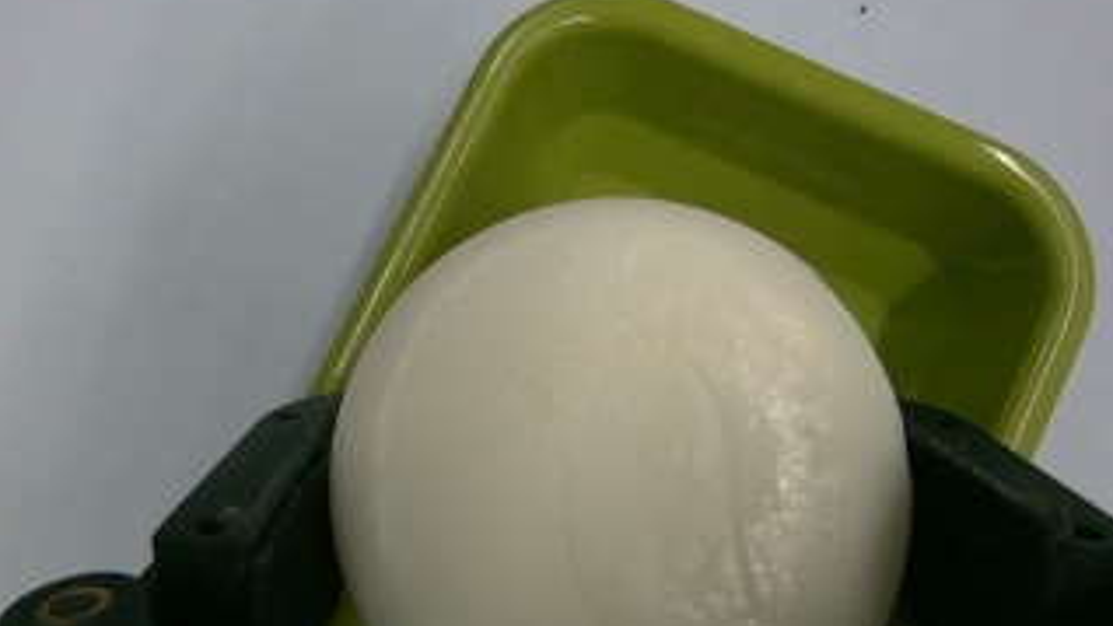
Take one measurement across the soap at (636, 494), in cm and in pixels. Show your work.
Actual size ≈ 5.9 cm
Opposite edges: (334, 494), (908, 494)
Size in pixels = 908 − 334 = 574 px
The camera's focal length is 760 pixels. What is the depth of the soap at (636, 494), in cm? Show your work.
Distance from the camera = focal length × actual size / size in pixels = 760 × 5.9 / 574 = 7.8 cm
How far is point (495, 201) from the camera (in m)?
0.124
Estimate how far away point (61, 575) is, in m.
0.141
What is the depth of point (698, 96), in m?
0.121
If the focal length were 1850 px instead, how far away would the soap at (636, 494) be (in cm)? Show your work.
Distance from the camera = focal length × actual size / size in pixels = 1850 × 5.9 / 574 = 19.0 cm
